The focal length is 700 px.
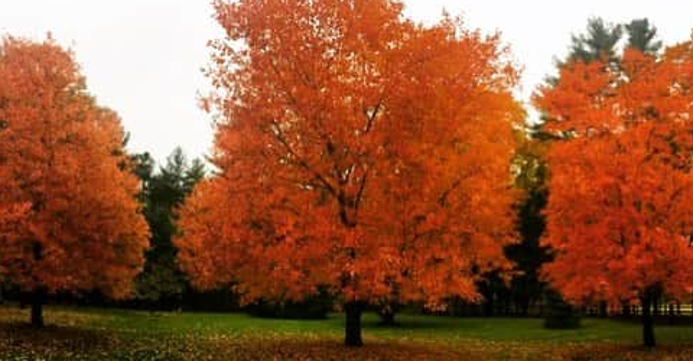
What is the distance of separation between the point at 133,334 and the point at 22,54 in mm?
12955

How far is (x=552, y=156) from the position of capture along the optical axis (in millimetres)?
27489

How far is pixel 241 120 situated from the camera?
2498 cm

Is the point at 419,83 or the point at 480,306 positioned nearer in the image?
the point at 419,83

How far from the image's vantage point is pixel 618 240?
82.2 ft

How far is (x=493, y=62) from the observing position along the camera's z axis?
26.6 meters

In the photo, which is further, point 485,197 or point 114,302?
point 114,302

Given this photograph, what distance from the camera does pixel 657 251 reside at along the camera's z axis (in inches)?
941

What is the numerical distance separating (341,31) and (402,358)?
11.8 meters

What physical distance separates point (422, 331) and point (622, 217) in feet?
58.5

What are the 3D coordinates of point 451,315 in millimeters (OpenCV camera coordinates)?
(8739, 11273, 58528)

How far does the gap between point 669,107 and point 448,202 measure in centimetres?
884

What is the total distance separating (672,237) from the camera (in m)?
24.3

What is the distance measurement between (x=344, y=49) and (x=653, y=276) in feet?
43.6

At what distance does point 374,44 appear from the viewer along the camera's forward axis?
82.0 feet

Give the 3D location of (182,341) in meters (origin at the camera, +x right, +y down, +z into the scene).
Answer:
(-6.94, 6.82, 29.52)

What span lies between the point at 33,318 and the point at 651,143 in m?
25.5

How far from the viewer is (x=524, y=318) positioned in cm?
5211

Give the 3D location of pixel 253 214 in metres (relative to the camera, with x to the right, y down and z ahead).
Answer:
(-3.26, 1.19, 24.53)

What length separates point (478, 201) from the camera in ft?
86.1

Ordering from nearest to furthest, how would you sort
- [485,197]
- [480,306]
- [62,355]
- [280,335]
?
[62,355] → [485,197] → [280,335] → [480,306]

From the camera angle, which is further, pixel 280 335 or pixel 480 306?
pixel 480 306

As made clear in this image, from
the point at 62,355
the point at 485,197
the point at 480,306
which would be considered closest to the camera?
the point at 62,355
